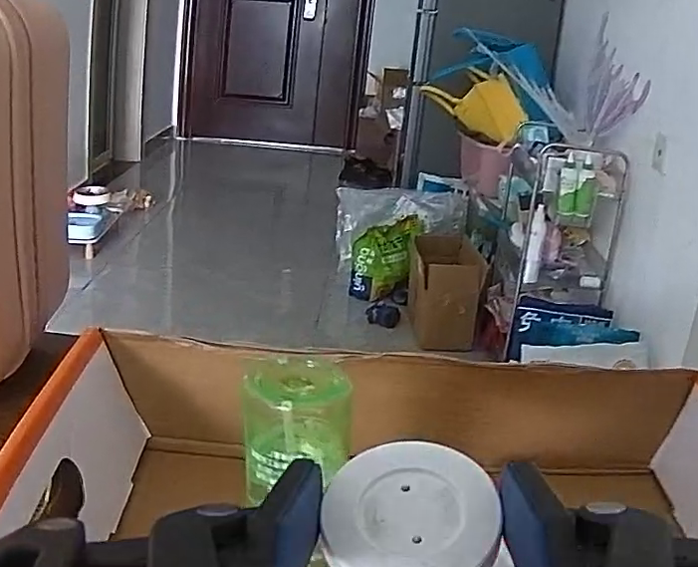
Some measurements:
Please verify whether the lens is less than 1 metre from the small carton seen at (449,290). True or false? False
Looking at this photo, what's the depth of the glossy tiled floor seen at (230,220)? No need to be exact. 3.3 metres
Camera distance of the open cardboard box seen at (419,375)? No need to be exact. 0.4 metres
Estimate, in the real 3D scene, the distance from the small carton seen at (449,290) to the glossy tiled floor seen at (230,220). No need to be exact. 1.4 metres
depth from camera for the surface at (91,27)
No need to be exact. 3.1 metres
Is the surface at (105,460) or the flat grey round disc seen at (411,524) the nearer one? The flat grey round disc seen at (411,524)
